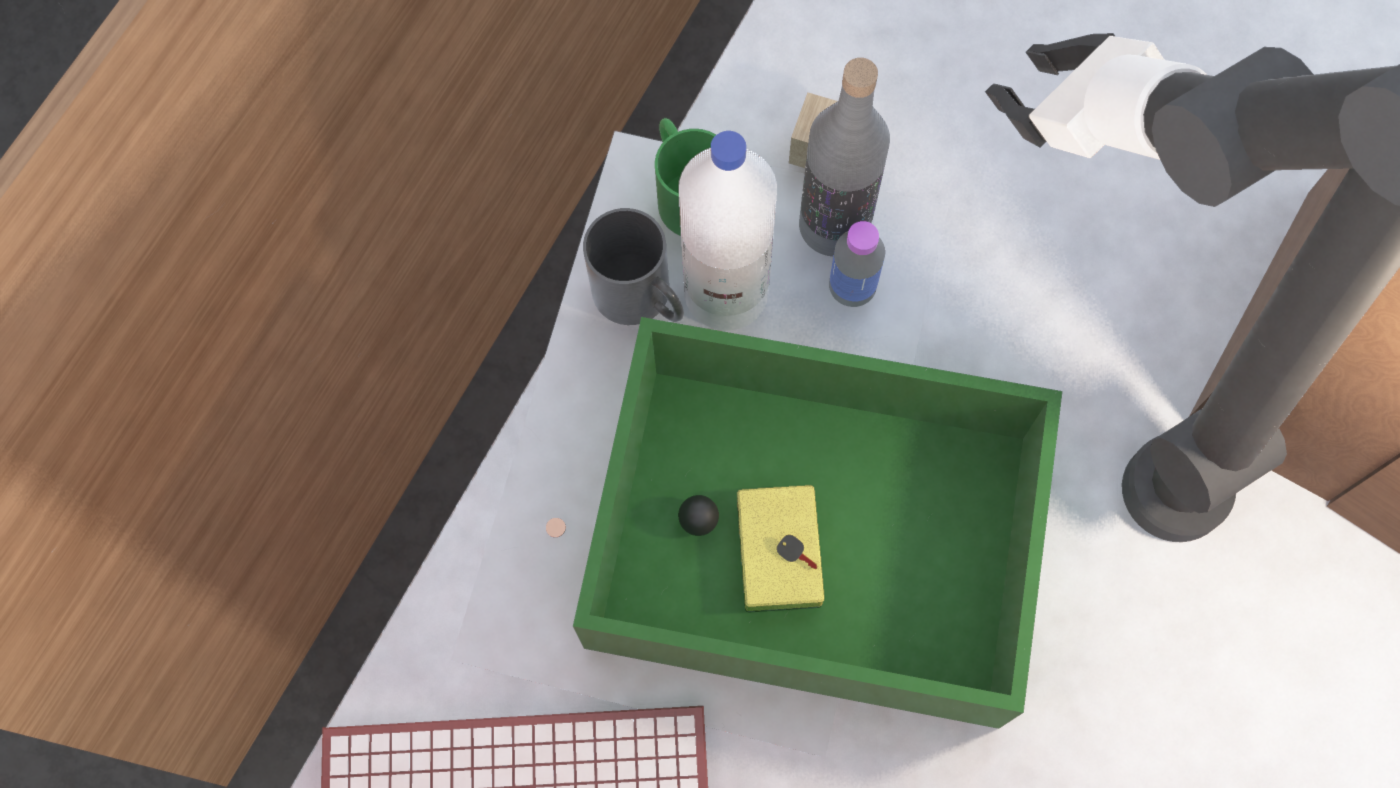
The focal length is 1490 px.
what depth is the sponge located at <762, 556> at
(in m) 1.42 m
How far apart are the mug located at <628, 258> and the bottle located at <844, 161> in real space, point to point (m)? 0.29 m
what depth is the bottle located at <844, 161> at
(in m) 1.38 m
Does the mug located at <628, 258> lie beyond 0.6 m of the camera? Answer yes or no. yes
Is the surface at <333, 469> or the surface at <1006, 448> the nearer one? the surface at <1006, 448>
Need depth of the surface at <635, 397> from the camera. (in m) 1.39 m
